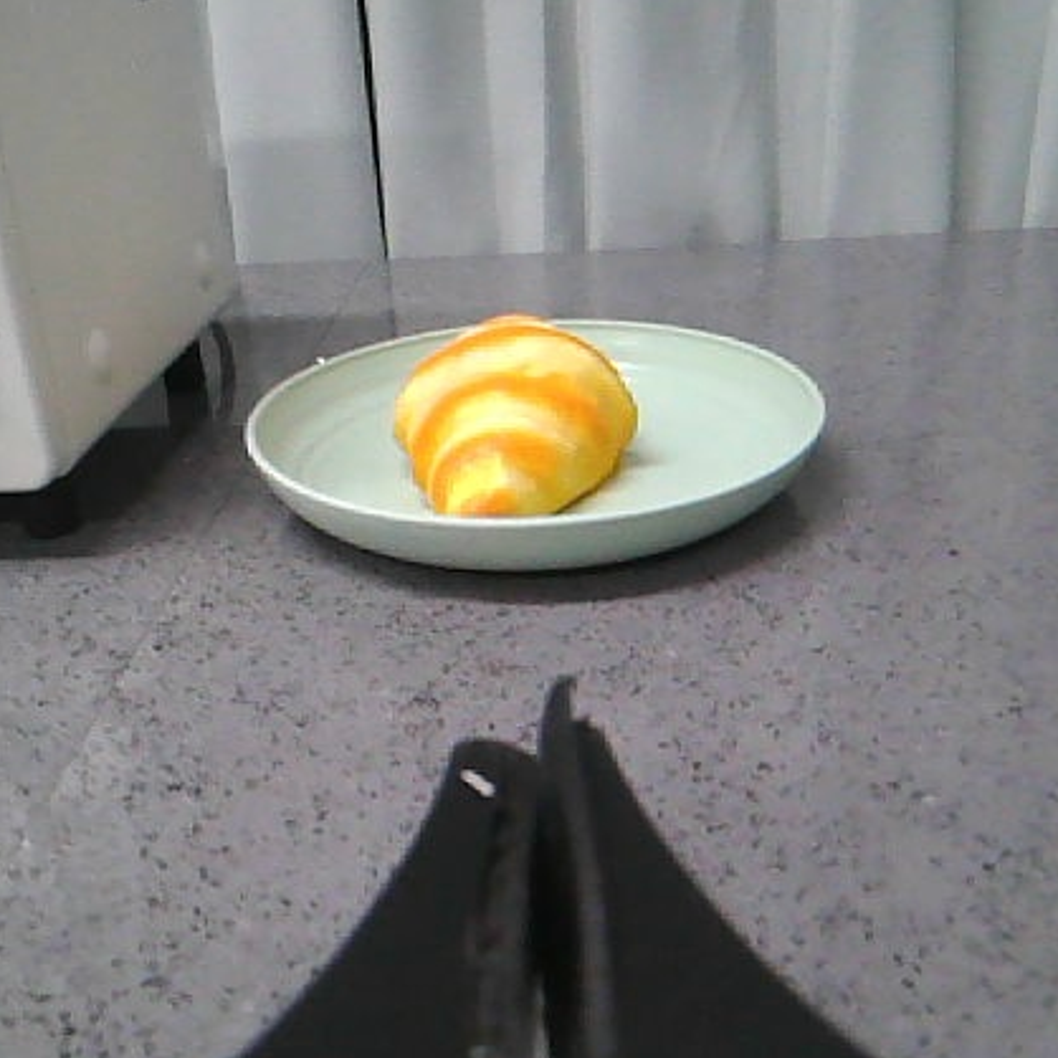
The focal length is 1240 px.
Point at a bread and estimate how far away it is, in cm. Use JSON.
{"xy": [512, 418], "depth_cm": 39.0}
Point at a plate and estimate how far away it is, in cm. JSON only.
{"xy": [732, 416], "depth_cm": 46.1}
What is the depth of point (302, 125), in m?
0.735
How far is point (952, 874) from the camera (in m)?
0.250
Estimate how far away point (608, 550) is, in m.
0.354
